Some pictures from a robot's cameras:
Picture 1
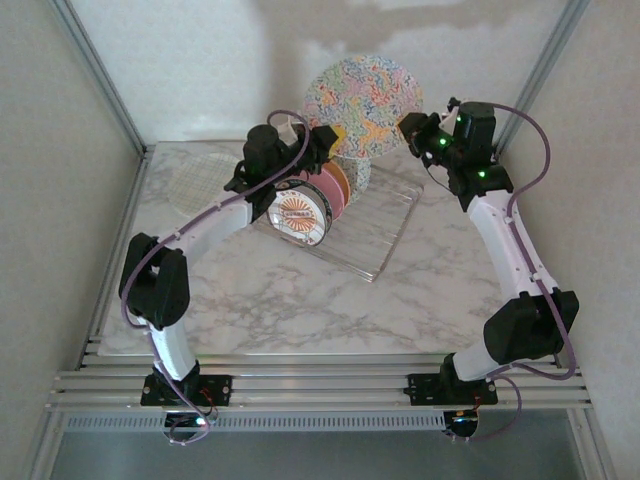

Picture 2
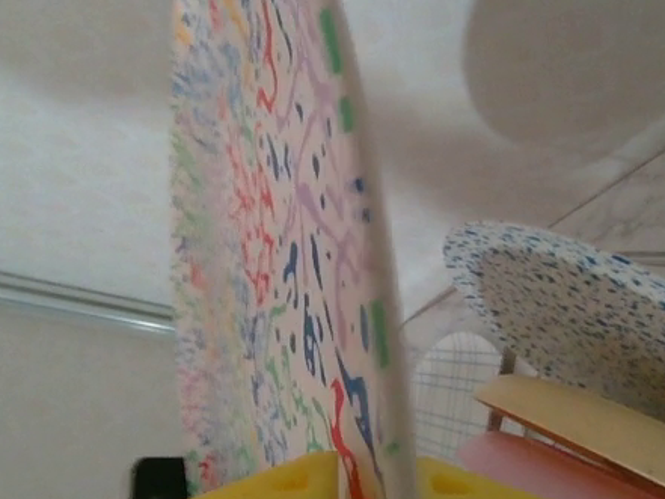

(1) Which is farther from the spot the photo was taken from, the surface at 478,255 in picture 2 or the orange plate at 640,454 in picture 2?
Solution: surface at 478,255 in picture 2
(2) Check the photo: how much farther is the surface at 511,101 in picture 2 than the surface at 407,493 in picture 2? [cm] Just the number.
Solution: 38.6
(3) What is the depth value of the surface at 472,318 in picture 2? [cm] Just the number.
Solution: 71.2
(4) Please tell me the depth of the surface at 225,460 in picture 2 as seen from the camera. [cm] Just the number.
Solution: 23.9
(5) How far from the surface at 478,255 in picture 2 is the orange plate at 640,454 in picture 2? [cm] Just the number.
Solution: 14.9
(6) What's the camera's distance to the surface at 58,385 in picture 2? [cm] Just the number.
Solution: 80.0
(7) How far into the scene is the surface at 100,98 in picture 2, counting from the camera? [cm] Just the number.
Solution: 47.8
